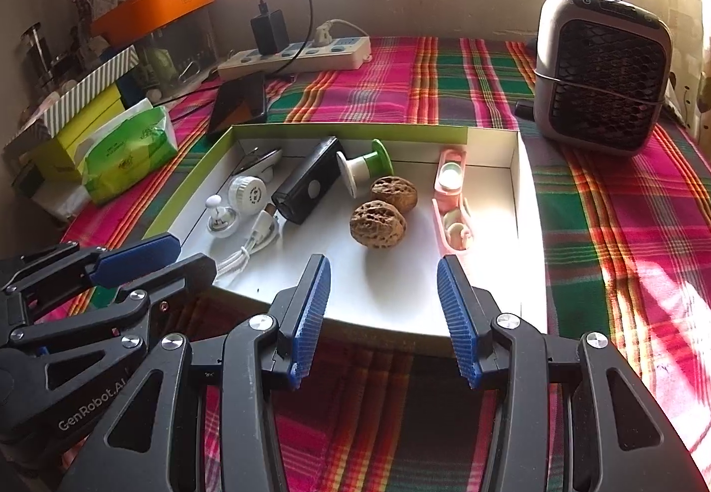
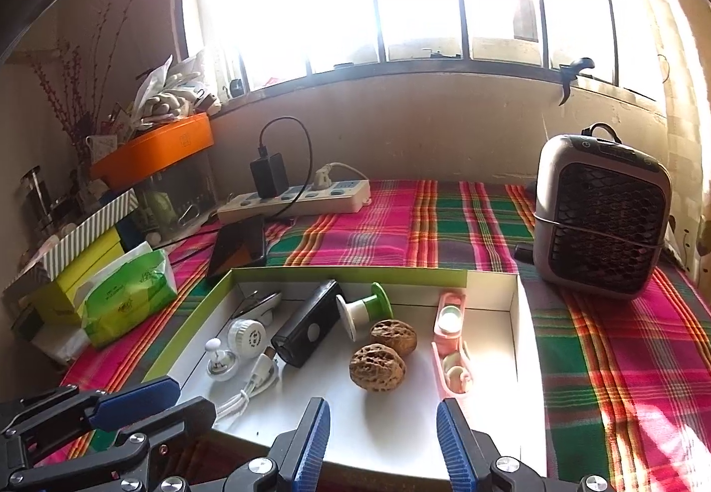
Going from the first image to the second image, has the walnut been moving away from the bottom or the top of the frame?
the top
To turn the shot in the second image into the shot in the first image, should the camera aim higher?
no
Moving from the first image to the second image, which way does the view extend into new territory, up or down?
up
